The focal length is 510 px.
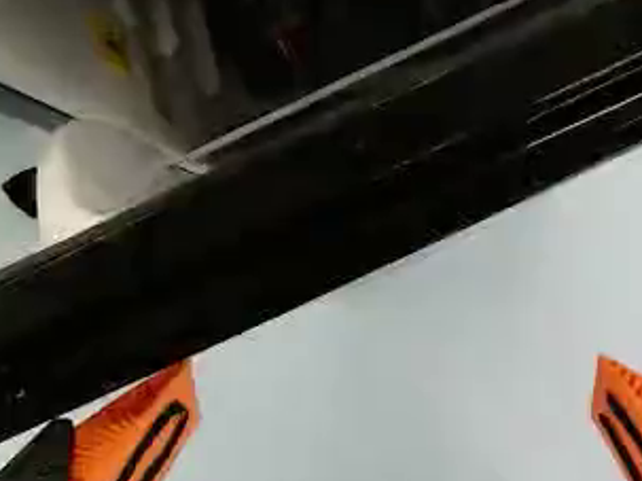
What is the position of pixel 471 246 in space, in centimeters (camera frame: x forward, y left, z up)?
(88.0, -26.9, -1.1)

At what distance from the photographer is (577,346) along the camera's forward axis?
2.773 feet

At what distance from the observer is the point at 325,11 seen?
434 millimetres

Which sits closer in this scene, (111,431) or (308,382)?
(111,431)

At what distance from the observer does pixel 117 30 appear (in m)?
0.30

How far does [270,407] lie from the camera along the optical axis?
0.90m

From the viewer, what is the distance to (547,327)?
85.4 centimetres

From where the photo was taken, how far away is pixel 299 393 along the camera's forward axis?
89.9cm

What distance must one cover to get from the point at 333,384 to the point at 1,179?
70.2cm

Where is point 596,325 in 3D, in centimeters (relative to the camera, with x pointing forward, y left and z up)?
(84.4, -49.2, -15.1)

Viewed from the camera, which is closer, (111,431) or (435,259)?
(111,431)

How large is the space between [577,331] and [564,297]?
0.213ft

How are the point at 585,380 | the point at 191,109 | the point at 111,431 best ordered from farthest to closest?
the point at 585,380
the point at 191,109
the point at 111,431

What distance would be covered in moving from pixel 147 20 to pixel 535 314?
0.76 meters

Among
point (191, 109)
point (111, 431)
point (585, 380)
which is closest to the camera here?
point (111, 431)

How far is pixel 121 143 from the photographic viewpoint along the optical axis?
0.953 ft

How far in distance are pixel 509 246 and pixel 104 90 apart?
0.75m

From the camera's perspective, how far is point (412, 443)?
868 millimetres

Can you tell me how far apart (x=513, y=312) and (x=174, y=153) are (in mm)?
706

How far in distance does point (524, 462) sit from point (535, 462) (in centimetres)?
1.9

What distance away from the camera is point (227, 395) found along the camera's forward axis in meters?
0.92

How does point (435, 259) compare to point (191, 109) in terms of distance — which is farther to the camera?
point (435, 259)

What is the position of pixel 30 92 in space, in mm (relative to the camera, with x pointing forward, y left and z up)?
(221, 113, 58)
